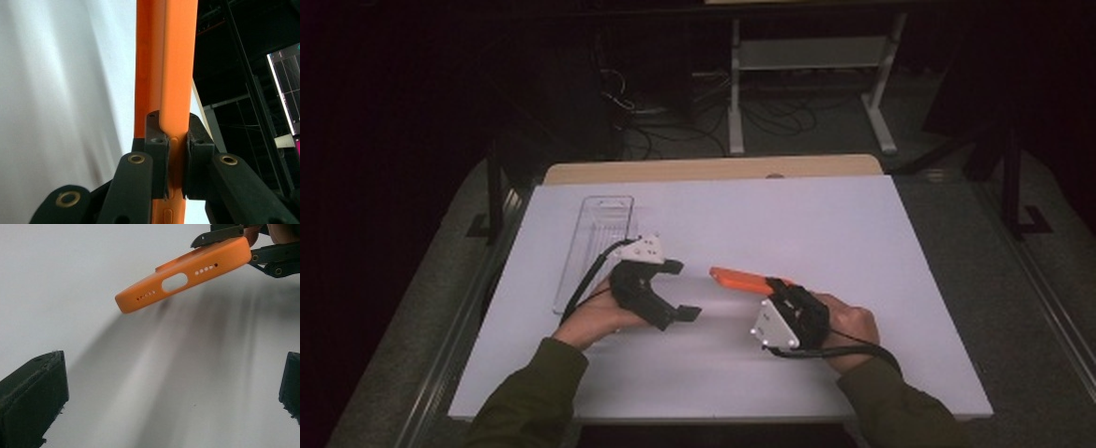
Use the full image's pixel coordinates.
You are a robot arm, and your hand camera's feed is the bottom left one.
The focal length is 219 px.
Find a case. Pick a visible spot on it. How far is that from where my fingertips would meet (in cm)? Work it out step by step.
Where the fingertips would meet: at (172, 359), depth ≈ 11.4 cm
Case: at (184, 273), depth ≈ 9.9 cm
Forward = object depth - fingertip depth = 9.9 - 11.4 = -1.5 cm
Right of the fingertips ≈ 0.4 cm
Down from the fingertips ≈ -4.0 cm
Total distance = sqrt(forward^2 + right^2 + down^2) = sqrt((-1.5)^2 + 0.4^2 + (-4.0)^2) = 4.3 cm
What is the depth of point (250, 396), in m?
0.20
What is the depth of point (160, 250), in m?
0.33
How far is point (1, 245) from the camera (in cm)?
27.9
